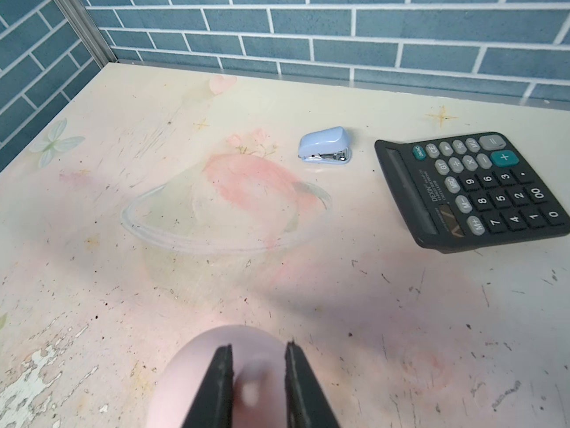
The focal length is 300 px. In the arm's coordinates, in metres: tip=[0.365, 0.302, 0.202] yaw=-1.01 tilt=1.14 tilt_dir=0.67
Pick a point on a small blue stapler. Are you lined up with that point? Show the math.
Small blue stapler: at (325, 147)
Going straight down, the gripper lands at: (307, 407)
Offset right in the image ~ 0.049 m
Offset up in the image ~ 0.236 m
Image right, in the arm's axes = (cos(yaw), sin(yaw)) = (cos(-1.01), sin(-1.01)) = (0.532, -0.847)
Image up, in the arm's axes = (-sin(yaw), cos(yaw)) = (0.847, 0.532)
Move = offset right * image right + offset up * image up = 0.049 * (0.532, -0.847) + 0.236 * (0.847, 0.532) = (0.226, 0.084) m
Target = tip + move = (0.365, 0.302) + (0.226, 0.084) = (0.591, 0.386) m
Distance to move = sqrt(0.226**2 + 0.084**2) = 0.241 m
Lined up (within 0.02 m)? 0.241 >= 0.02, so no
